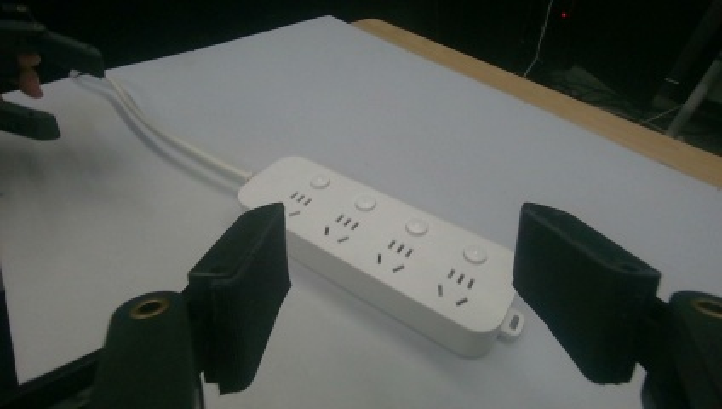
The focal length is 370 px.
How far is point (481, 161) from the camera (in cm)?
35.8
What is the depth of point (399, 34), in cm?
62.3
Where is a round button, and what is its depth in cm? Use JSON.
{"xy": [474, 253], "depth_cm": 23.5}
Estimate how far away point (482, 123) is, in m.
0.406
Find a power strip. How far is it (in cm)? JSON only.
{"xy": [419, 268], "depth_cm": 22.8}
